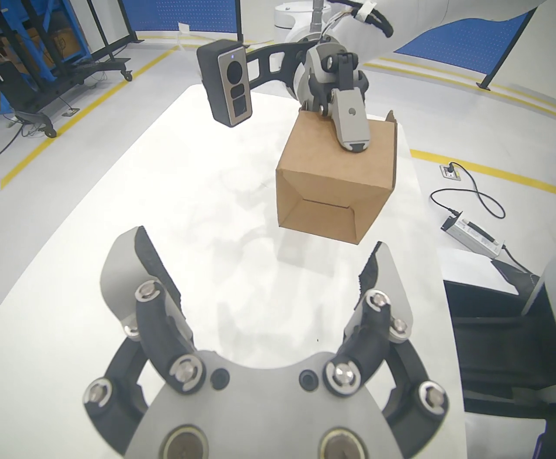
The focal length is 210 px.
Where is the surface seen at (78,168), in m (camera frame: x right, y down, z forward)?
(-1.204, -0.417, 1.267)

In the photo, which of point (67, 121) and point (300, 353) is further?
point (67, 121)

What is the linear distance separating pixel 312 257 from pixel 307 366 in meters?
0.257

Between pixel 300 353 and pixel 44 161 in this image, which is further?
pixel 44 161

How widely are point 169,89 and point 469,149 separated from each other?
255.8cm

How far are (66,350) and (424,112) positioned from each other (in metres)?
2.547

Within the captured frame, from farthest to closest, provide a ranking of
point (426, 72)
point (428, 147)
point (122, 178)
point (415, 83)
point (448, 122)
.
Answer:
1. point (426, 72)
2. point (415, 83)
3. point (448, 122)
4. point (428, 147)
5. point (122, 178)

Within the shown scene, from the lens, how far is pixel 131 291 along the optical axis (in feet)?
0.259

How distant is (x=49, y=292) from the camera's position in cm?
25.6

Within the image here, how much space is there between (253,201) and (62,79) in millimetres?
2551

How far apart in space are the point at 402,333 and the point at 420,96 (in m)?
2.732

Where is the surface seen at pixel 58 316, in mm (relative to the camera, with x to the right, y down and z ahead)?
(-258, 104, 241)

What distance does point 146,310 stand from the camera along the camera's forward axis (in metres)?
0.070

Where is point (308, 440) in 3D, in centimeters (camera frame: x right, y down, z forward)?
(1.0, 5.0, 4.7)

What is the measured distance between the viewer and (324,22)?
21.2cm

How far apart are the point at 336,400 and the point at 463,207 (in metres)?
1.610

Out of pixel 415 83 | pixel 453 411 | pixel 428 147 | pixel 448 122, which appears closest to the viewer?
pixel 453 411

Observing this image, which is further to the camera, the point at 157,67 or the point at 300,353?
the point at 157,67

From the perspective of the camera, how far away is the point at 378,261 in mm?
102

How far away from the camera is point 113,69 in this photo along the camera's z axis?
185.7cm

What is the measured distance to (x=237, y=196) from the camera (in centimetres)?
36.5

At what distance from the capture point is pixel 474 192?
48.53 inches

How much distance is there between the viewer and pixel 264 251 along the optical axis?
0.311 meters
